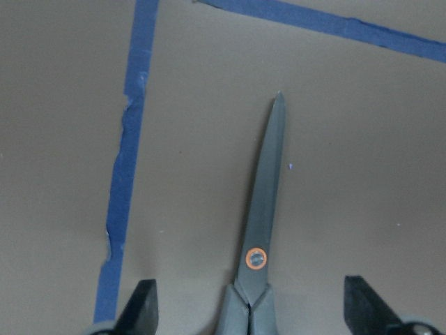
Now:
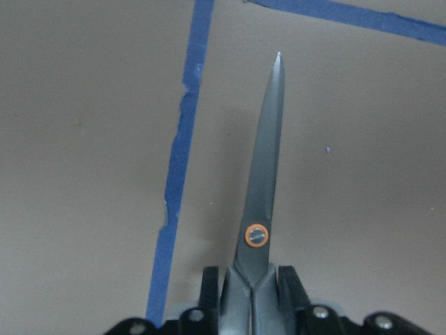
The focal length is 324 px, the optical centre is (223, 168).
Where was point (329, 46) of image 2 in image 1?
[288, 53]
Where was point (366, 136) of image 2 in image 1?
[330, 151]
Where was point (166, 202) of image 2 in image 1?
[108, 234]
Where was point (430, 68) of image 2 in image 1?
[393, 78]
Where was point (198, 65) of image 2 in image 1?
[142, 74]
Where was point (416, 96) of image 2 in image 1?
[380, 107]
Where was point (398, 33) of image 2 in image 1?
[361, 40]
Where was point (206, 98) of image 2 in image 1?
[153, 111]
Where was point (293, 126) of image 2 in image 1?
[252, 142]
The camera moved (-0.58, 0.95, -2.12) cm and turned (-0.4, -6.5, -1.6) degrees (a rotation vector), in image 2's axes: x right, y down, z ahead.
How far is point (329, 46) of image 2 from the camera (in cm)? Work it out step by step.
Match in image 1: (288, 53)
Lens distortion: small
Corrected for the turn = (288, 53) rotated by (0.4, 6.5, 1.6) degrees = (331, 49)
Parallax in y = 49 − 46 = 3 px, too small to triangulate
Depth ≈ 17.6 cm
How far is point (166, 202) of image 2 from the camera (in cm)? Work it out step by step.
Match in image 1: (108, 234)
Lens distortion: small
Corrected for the turn = (108, 234) rotated by (0.4, 6.5, 1.6) degrees = (146, 227)
Parallax in y = 227 − 202 = 25 px
Pixels from centre = 227 − 168 = 59 px
Depth = (focal length × move down − pixels from centre × move ahead) / parallax = (324 × 0.95 − 59 × (-2.12)) / 25 = (307.8 − (-125.08)) / 25 = 432.88 / 25 = 17.3 cm
